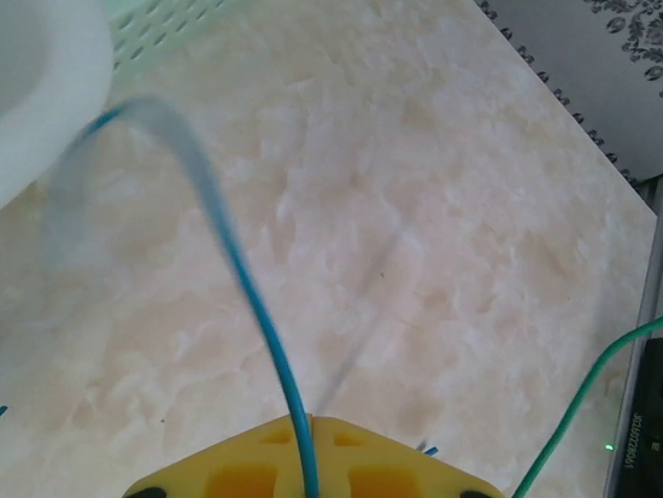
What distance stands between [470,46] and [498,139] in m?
0.09

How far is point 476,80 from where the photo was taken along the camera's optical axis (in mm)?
384

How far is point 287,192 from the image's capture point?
255 millimetres

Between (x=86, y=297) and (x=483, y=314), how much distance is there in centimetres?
22.9

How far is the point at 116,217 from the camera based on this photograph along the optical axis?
0.20 metres

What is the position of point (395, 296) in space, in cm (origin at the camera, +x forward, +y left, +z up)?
(27.1, -3.6, -2.7)

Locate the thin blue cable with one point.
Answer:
(271, 339)

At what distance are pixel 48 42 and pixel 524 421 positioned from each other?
11.91 inches

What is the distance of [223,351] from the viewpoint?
209mm

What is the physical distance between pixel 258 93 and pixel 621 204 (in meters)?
0.35

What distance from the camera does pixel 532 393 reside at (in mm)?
303

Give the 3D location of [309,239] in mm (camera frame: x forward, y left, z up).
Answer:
(253, 12, 5)

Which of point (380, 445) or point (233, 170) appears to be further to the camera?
point (233, 170)

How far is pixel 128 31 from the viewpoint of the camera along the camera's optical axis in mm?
181

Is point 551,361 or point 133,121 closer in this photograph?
point 133,121

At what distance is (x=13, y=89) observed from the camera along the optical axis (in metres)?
0.10

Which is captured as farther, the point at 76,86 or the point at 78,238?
the point at 78,238

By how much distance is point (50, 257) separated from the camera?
0.18m
